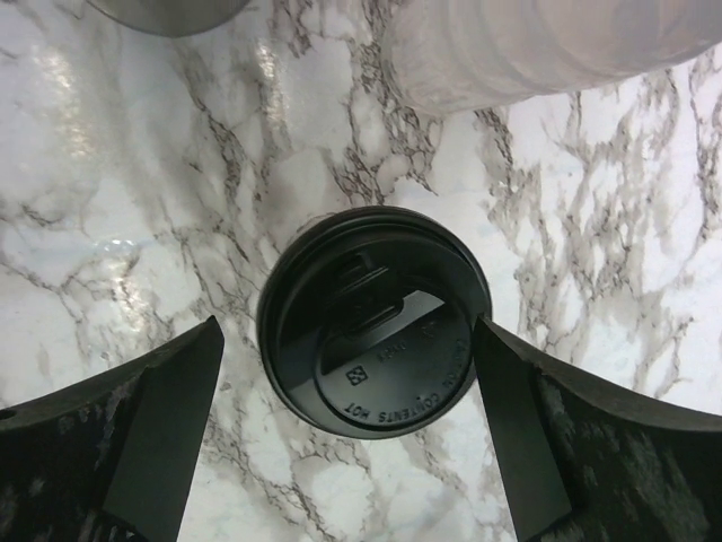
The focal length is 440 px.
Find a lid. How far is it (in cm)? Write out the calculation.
Pixel: (372, 299)
Edges: (342, 435), (400, 209)
Span in pixels = √((400 - 342)² + (435 - 209)²) = 233 px
Real span ≈ 8.5 cm
Depth = focal length · real span / span in pixels = 440 · 8.5 / 233 = 16.1 cm
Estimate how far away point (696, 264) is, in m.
0.33
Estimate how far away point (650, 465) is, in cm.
5.8
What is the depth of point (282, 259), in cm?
15.5
